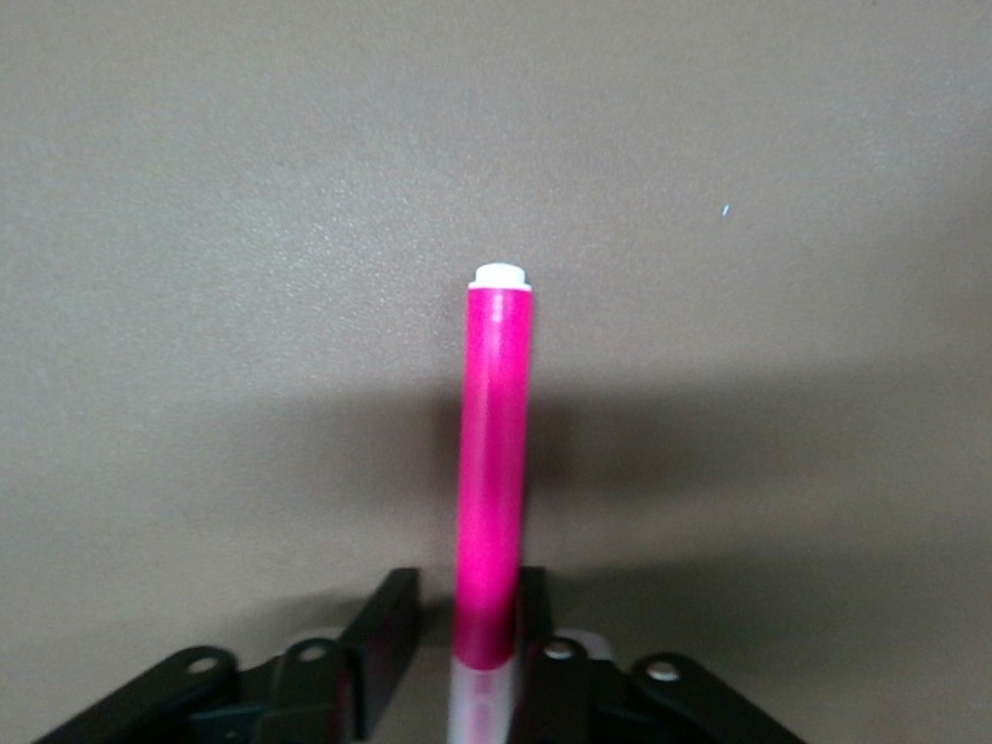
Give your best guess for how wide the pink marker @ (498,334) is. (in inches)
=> 0.6 inches
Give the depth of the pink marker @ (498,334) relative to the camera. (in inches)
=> 5.4 inches
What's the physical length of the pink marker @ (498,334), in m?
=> 0.095 metres
